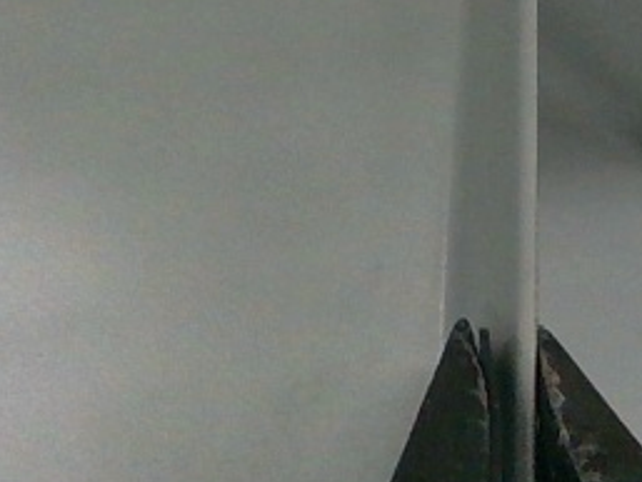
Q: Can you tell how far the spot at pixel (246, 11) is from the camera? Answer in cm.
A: 13.0 centimetres.
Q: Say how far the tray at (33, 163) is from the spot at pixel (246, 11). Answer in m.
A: 0.033 metres.
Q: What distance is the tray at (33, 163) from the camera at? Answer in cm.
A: 12.3 centimetres.
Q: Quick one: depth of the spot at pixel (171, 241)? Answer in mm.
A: 117 millimetres.
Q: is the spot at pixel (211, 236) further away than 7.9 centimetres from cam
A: Yep.
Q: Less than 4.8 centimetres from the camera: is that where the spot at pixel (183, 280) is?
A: Nope.
